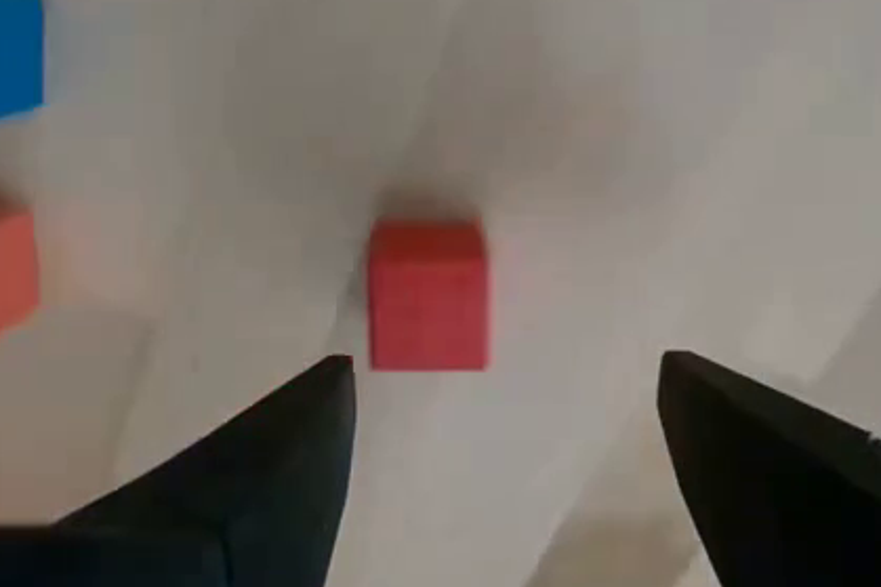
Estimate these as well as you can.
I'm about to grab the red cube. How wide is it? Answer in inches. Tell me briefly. From the image, the width of the red cube is estimated at 1.2 in.
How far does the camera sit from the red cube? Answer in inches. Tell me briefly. In camera coordinates, the red cube has a depth of 6.4 in.
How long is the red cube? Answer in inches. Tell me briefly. The longest side of the red cube is approximately 1.6 in.
